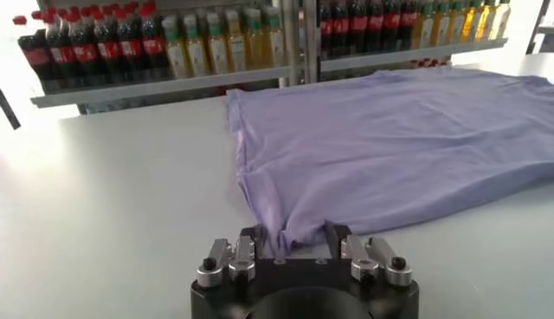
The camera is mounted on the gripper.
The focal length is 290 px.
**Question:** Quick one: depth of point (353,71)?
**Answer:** ~1.380 metres

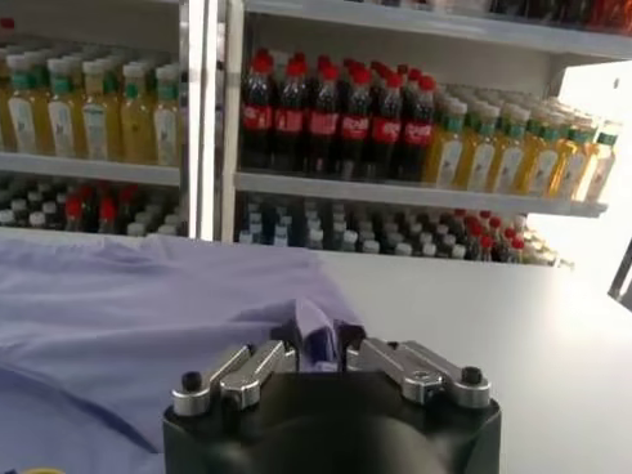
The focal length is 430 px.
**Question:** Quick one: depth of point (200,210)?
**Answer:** ~0.833 metres

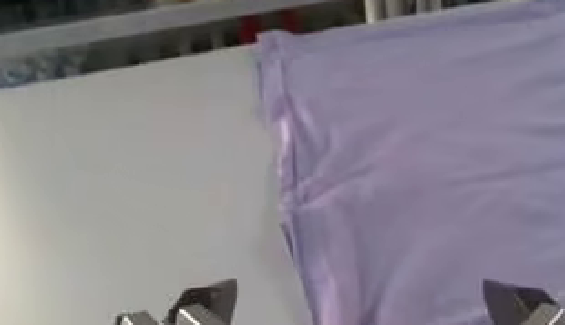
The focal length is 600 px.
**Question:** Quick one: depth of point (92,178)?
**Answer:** ~0.420 metres

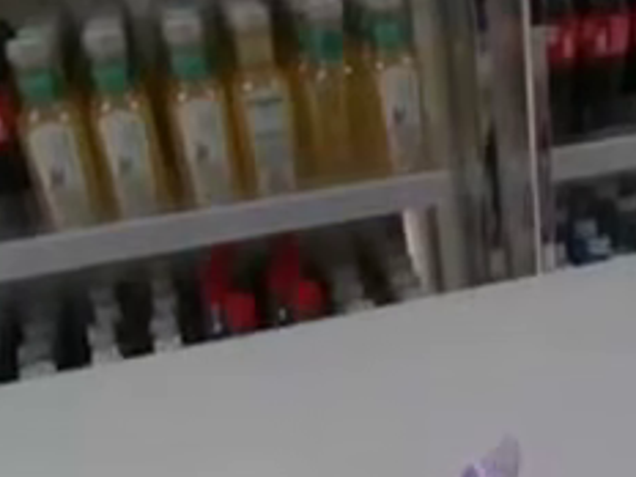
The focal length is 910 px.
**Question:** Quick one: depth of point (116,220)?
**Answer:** ~0.985 metres

